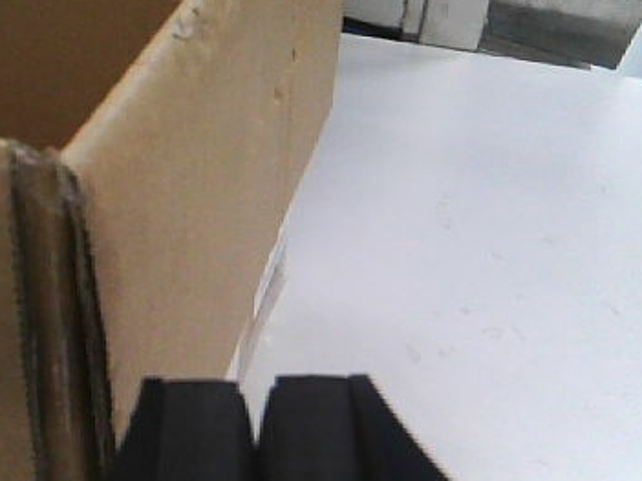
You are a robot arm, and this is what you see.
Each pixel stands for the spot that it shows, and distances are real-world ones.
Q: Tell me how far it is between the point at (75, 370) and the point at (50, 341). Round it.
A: 0.01 m
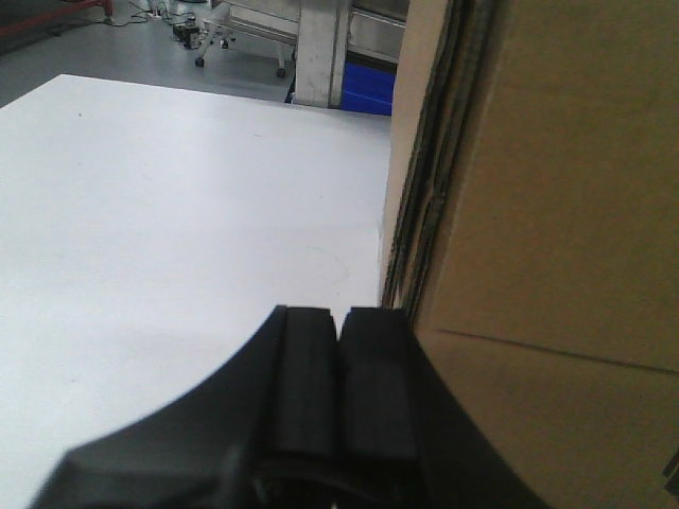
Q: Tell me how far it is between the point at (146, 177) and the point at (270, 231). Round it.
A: 0.15 m
